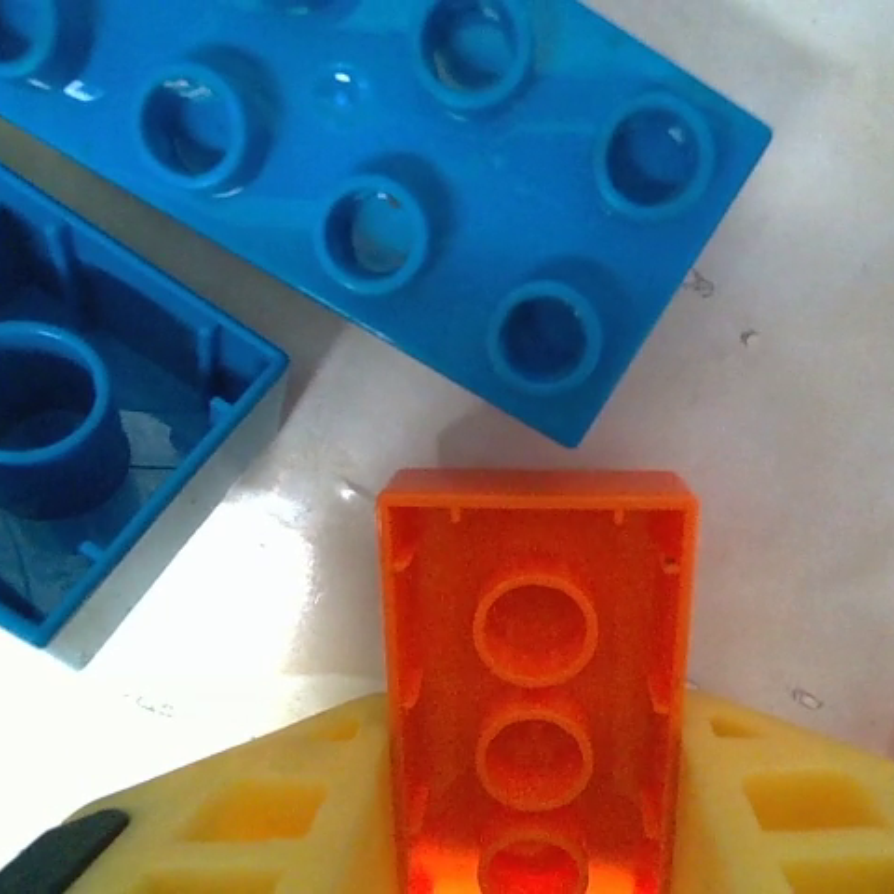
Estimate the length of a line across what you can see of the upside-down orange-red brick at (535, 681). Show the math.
Real size ≈ 3.0 cm
Edge pixels: (390, 681), (682, 681)
Size in pixels = 682 - 390 = 292 px
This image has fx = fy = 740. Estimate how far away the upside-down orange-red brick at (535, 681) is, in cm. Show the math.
Depth = focal length · real size / size in pixels = 740 · 3.0 / 292 = 7.6 cm
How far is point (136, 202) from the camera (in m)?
0.08
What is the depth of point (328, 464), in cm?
8.6
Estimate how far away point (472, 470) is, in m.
0.08
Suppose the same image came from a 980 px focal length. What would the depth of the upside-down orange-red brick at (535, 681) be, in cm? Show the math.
Depth = focal length · real size / size in pixels = 980 · 3.0 / 292 = 10.1 cm
